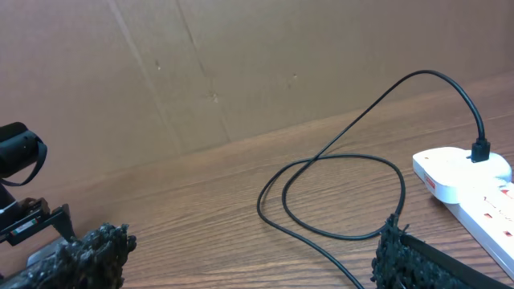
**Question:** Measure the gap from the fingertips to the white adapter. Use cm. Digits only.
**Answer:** 27.2

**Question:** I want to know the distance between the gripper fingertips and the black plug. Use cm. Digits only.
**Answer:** 28.1

